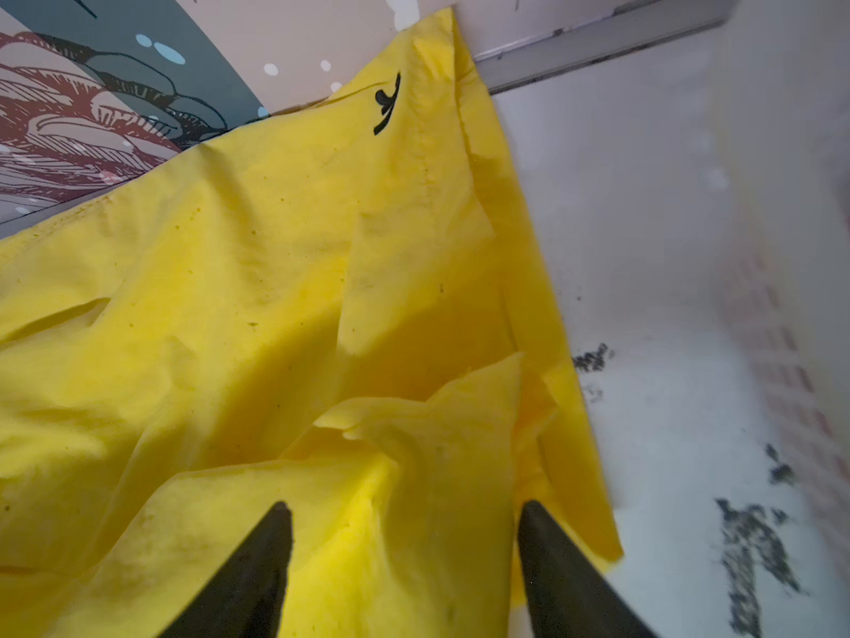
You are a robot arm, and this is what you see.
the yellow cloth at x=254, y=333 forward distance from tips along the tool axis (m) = 0.128
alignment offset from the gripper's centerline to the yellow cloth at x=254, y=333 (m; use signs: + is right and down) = (-0.090, 0.020)
